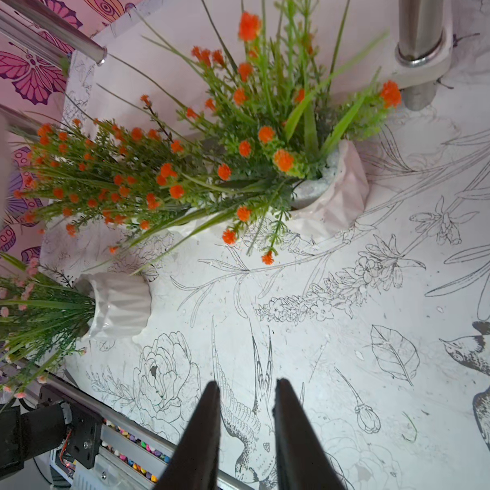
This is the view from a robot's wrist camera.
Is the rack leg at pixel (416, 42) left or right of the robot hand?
right
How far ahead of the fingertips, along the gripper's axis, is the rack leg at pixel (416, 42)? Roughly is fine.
approx. 16 centimetres
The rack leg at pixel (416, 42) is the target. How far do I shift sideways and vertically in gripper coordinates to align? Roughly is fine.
right by 11 centimetres, up by 12 centimetres
